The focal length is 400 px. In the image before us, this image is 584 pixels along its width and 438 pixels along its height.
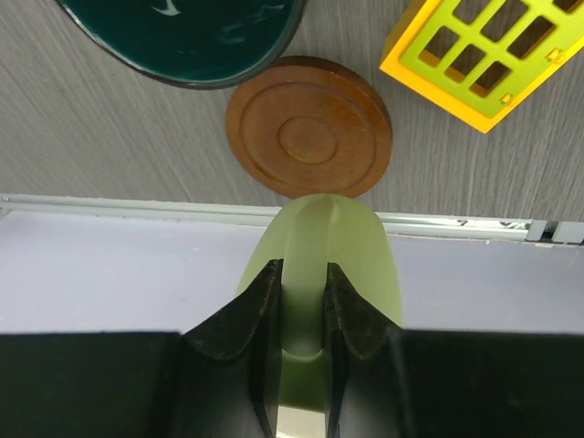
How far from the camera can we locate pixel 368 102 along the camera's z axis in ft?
0.737

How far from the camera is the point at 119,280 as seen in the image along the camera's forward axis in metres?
0.419

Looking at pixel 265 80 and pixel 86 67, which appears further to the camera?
pixel 86 67

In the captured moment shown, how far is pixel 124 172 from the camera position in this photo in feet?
1.130

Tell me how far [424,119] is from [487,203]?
0.277 feet

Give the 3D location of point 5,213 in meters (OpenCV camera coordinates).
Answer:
(-0.355, -0.006, 0.499)

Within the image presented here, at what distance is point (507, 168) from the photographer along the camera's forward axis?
9.59 inches

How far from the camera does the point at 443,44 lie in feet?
0.568

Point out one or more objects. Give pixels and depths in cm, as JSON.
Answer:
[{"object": "pale green cup", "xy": [323, 246], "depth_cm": 13.9}]

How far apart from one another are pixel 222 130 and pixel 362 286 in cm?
17.5

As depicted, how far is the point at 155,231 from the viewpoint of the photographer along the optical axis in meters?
0.453

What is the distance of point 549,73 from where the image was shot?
0.538 feet

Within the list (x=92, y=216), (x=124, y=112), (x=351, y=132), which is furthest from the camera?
(x=92, y=216)

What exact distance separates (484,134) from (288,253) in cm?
16.1

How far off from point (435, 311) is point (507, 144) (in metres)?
0.159

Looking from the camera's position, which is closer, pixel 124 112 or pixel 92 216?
pixel 124 112

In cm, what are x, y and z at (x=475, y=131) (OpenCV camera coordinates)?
(11.0, -5.2, 23.0)

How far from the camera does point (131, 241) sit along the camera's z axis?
453mm
